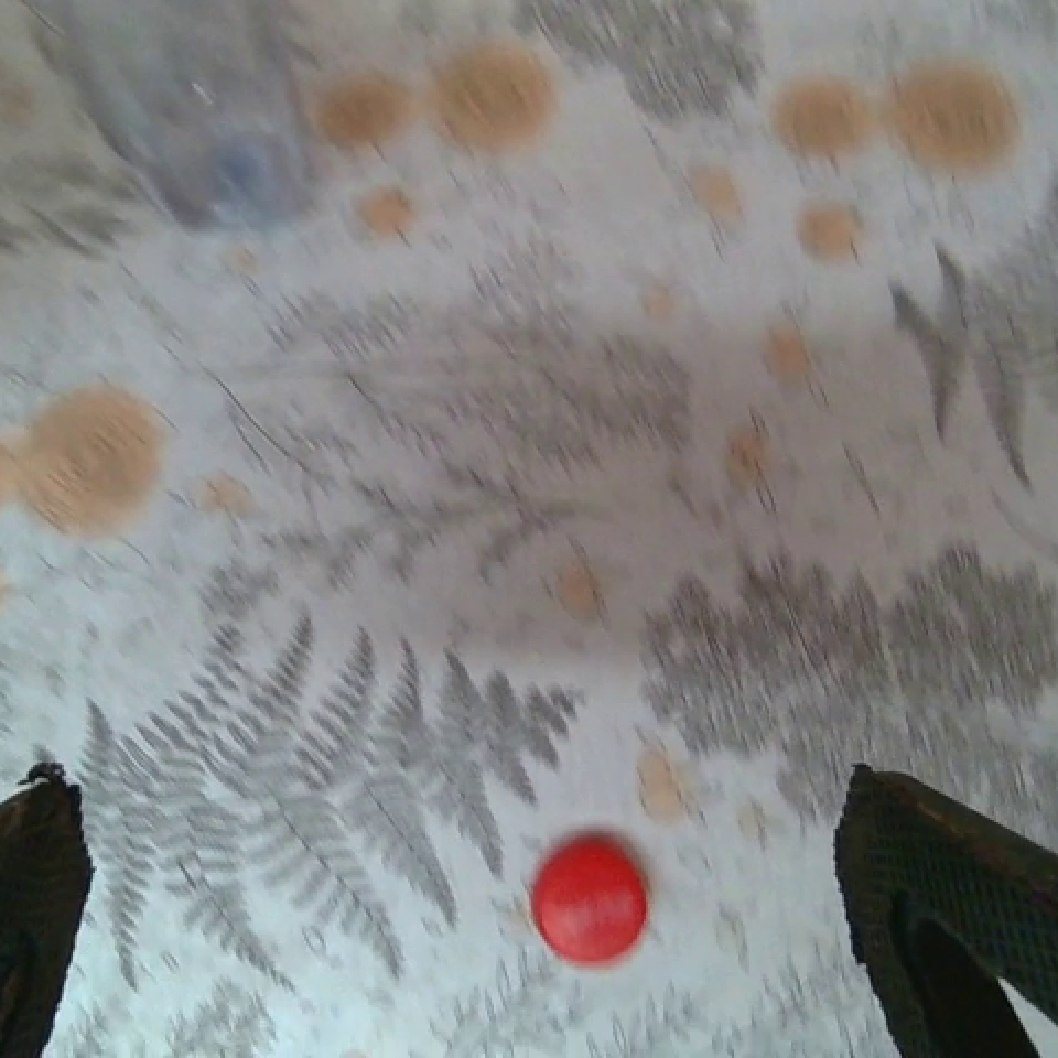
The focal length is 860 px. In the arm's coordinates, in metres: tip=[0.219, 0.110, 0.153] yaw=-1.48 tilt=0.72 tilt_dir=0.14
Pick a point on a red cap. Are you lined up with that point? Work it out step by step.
Red cap: pixel (591, 900)
Spot straight below the gripper: (487, 781)
Error right in the picture: about 0.026 m
Error up in the picture: about -0.031 m
Picture right, in the arm's axes = (cos(yaw), sin(yaw)) = (cos(-1.48), sin(-1.48)) = (0.091, -0.996)
Picture up, in the arm's axes = (-sin(yaw), cos(yaw)) = (0.996, 0.091)
Move = error right * picture right + error up * picture up = 0.026 * (0.091, -0.996) + (-0.031) * (0.996, 0.091) = (-0.029, -0.029) m
New position = tip + move = (0.219, 0.110) + (-0.029, -0.029) = (0.190, 0.081) m
Distance to move = sqrt((-0.029)^2 + (-0.029)^2) = 0.041 m
Lined up (within 0.02 m)? 0.041 >= 0.02, so no
